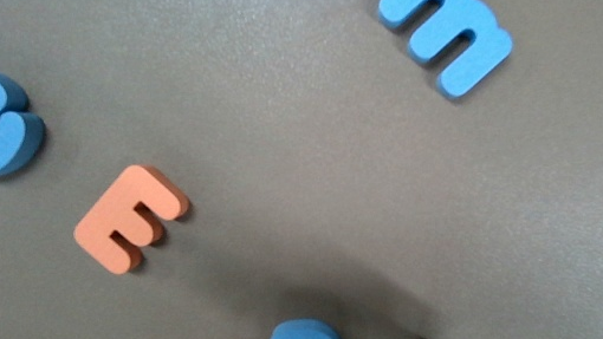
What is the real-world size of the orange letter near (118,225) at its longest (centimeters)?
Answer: 3.3
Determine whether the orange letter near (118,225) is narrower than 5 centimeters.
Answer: Yes.
